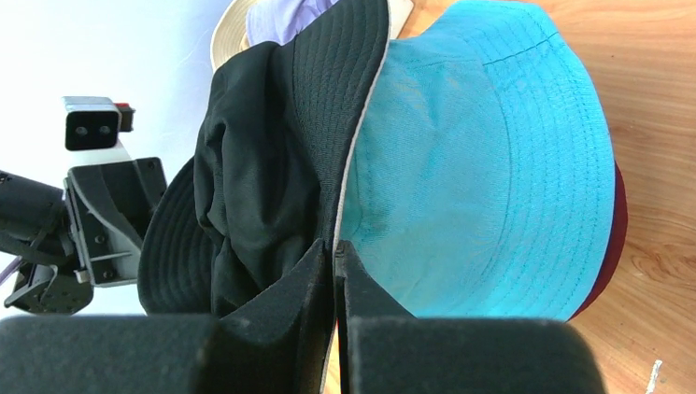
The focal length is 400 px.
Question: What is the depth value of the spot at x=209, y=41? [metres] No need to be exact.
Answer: That's 0.75m.

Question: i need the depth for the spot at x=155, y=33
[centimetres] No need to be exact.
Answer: That's 70cm.

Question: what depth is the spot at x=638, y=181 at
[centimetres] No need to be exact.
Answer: Maybe 29cm.

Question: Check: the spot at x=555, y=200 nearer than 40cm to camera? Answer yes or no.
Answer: Yes.

